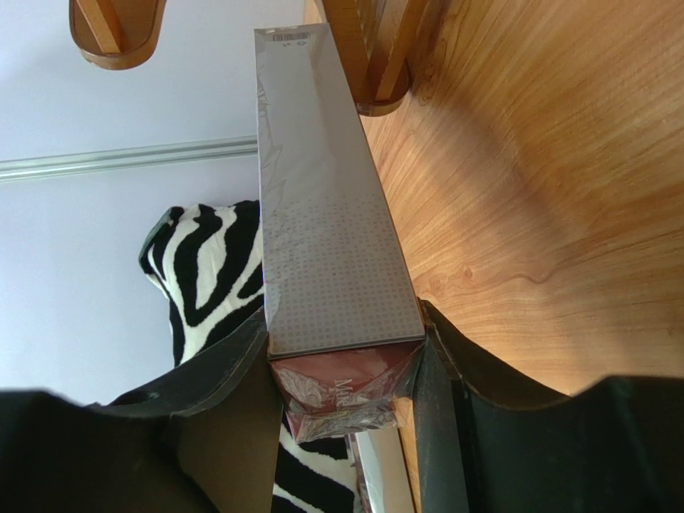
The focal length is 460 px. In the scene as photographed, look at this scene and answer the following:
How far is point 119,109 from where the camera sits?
31.69 inches

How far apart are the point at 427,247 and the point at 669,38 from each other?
0.591 feet

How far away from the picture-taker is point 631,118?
0.11m

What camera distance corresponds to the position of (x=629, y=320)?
12.0 cm

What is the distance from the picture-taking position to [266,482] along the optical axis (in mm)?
119

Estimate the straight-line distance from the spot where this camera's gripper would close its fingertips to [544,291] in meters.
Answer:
0.07

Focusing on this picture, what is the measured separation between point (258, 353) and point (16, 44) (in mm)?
735

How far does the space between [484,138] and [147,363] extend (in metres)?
0.87

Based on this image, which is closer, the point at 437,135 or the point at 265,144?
the point at 265,144

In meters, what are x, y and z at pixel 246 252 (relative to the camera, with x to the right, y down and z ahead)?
(-0.162, -0.007, 0.781)

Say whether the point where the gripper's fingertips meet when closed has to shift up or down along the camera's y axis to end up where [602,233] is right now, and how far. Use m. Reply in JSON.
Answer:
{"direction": "up", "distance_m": 0.023}

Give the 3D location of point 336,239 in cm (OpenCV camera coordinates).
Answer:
(-0.1, -0.5, 13.3)

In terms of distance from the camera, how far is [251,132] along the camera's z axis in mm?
977

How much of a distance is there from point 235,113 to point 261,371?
855 mm

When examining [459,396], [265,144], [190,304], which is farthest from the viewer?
[190,304]

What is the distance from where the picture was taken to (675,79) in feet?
0.32

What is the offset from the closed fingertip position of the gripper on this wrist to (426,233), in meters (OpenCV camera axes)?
(0.049, -0.030, 0.121)

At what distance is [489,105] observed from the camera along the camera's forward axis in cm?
17.7

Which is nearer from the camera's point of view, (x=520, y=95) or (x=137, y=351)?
(x=520, y=95)

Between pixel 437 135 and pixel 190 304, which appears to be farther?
pixel 190 304

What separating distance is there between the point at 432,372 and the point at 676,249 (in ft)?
0.20

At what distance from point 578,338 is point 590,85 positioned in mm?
75

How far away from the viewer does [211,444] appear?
7.3 cm

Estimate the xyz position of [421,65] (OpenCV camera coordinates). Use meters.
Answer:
(0.042, -0.100, 0.239)

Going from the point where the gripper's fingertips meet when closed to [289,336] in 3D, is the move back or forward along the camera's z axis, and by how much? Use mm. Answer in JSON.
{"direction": "back", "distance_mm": 35}

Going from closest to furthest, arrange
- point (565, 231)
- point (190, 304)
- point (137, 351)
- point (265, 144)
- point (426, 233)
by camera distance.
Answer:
point (565, 231) < point (265, 144) < point (426, 233) < point (190, 304) < point (137, 351)

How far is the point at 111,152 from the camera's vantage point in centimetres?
94.5
